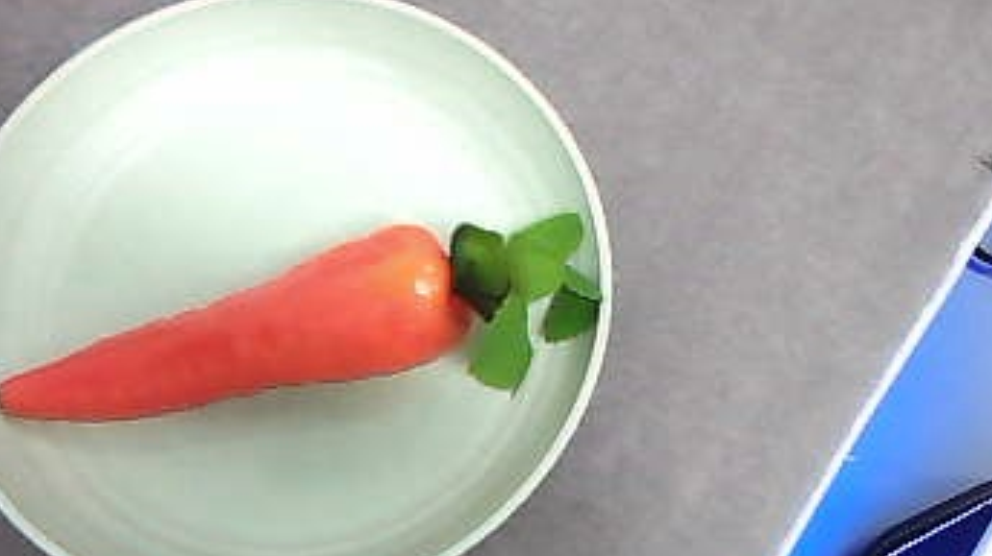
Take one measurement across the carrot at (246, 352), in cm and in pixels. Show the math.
True span ≈ 12.6 cm
Endpoints: (62, 420), (452, 278)
Apparent span = √((452 − 62)² + (420 − 278)²) = 415 px
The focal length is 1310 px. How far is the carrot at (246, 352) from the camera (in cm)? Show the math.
Distance from the camera = focal length × true span ÷ apparent span = 1310 × 12.6 ÷ 415 = 39.8 cm
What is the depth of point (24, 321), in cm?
40.0
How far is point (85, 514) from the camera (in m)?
0.388
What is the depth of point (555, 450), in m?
0.388
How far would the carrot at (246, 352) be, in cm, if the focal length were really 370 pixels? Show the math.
Distance from the camera = focal length × true span ÷ apparent span = 370 × 12.6 ÷ 415 = 11.2 cm
